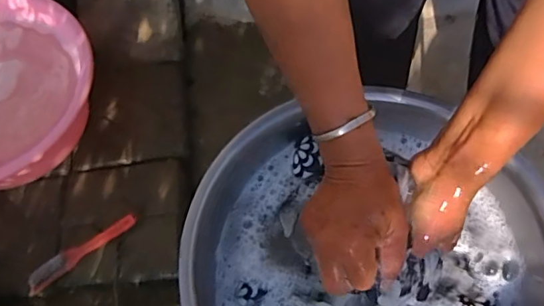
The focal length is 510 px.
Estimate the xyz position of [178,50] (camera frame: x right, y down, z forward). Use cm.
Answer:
(-21.1, -23.4, 118.8)

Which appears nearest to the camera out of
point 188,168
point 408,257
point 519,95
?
point 519,95

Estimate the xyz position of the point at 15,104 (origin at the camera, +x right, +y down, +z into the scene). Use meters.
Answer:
(-0.503, -0.095, 1.032)

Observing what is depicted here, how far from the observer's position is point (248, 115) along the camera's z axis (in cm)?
115.9

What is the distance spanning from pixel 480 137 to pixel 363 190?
0.323ft

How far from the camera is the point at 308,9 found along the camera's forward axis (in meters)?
0.37

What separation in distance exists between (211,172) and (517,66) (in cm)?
29.9

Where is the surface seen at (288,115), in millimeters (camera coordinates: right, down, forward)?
(19, -39, 548)

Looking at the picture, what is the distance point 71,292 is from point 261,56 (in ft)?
2.12

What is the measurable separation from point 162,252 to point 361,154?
2.186 feet

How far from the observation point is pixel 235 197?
567mm

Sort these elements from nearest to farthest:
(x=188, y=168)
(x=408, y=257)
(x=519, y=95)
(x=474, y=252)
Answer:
1. (x=519, y=95)
2. (x=408, y=257)
3. (x=474, y=252)
4. (x=188, y=168)

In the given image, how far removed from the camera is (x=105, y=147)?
1.11 m

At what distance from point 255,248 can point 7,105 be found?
731mm

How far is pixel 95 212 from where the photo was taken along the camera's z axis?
1048 mm

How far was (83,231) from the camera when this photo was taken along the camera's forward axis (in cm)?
103.2

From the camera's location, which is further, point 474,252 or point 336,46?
point 474,252

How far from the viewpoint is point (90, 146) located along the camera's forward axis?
111.4 centimetres

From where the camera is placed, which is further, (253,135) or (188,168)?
(188,168)

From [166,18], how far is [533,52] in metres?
0.97

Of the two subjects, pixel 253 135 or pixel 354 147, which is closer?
pixel 354 147

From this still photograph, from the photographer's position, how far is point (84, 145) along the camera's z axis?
111.2 centimetres

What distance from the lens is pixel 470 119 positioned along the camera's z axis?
0.40m
